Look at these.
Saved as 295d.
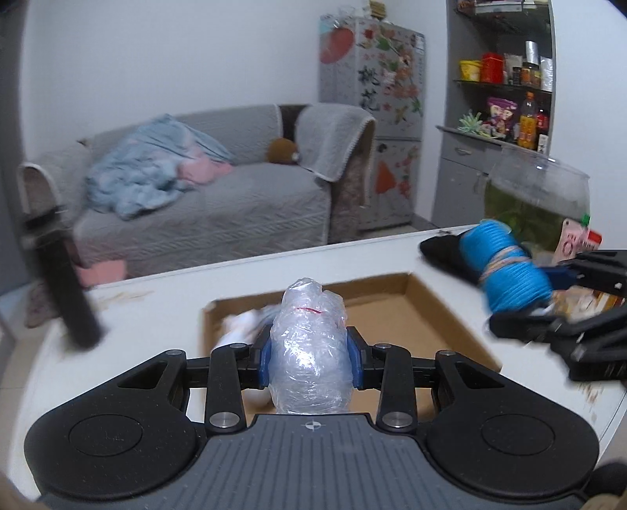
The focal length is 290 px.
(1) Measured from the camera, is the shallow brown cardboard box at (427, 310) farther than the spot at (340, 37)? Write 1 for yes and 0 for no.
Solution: 0
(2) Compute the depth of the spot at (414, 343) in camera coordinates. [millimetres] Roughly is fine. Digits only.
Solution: 384
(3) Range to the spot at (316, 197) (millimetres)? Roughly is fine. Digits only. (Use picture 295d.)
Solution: 1264
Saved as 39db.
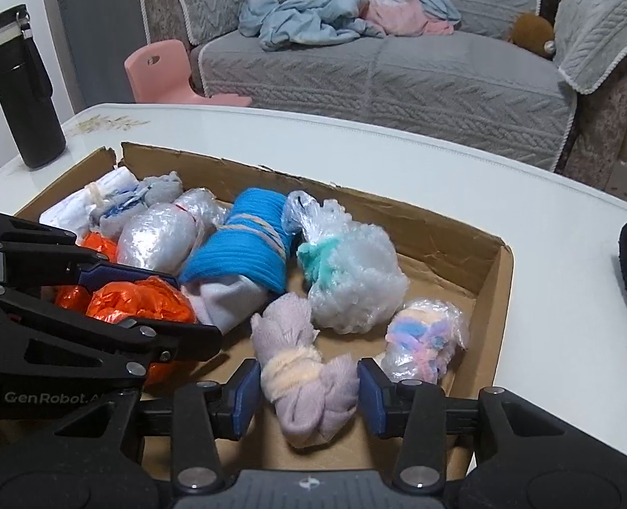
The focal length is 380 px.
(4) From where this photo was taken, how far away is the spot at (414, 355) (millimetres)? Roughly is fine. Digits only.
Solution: 155
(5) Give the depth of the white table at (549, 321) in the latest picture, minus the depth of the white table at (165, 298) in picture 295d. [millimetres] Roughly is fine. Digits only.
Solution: -269
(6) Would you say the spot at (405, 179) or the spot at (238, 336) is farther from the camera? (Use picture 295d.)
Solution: spot at (405, 179)
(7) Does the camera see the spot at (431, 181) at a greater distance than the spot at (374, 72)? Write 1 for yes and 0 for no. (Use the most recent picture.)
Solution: 0
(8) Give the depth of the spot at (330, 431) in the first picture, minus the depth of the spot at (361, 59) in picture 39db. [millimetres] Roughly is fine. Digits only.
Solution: -885
